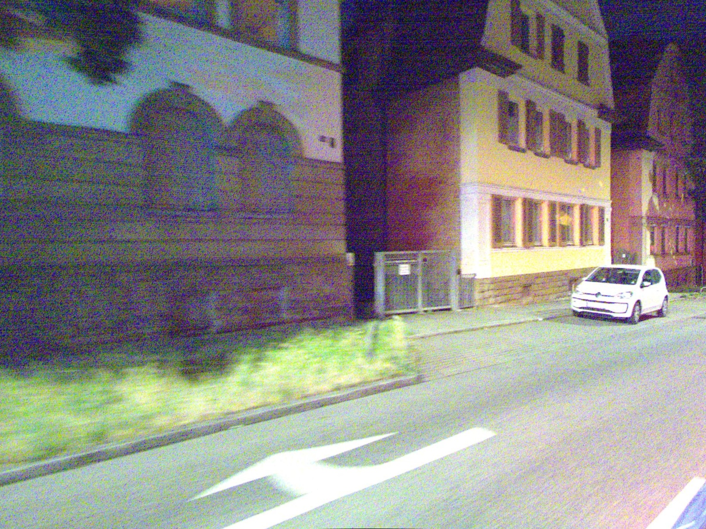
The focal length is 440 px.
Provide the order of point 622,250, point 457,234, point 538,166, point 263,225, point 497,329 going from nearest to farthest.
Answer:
point 263,225 → point 497,329 → point 457,234 → point 538,166 → point 622,250

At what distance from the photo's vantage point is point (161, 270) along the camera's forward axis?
23.5 ft

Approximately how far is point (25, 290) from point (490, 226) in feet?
35.6

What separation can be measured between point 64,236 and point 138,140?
1.77m

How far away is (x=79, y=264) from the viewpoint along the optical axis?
21.5 ft

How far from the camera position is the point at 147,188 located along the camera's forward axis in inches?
284

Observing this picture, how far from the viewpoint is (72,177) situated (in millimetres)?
6469

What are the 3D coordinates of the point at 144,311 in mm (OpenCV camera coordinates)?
(-3268, 716, 7052)

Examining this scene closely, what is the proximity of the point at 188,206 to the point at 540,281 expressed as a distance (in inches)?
451

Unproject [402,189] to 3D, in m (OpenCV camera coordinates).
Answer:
(1.70, -2.46, 14.85)

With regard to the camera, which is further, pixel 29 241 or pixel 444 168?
pixel 444 168

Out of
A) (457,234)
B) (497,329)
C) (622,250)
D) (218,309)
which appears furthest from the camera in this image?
(622,250)

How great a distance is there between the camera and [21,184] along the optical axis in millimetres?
6126

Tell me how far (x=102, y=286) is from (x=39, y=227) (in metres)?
1.10

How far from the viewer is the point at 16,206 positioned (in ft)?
20.0

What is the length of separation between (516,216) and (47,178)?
40.0ft

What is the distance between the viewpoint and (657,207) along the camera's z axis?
70.1 ft

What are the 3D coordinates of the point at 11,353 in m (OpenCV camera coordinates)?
(-4.55, 1.14, 6.08)

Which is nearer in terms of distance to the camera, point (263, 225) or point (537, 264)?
point (263, 225)

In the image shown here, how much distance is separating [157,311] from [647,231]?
72.8 feet

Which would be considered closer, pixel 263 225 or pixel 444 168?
pixel 263 225

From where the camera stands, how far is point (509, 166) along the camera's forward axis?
43.6 feet

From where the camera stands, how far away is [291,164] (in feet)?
28.8
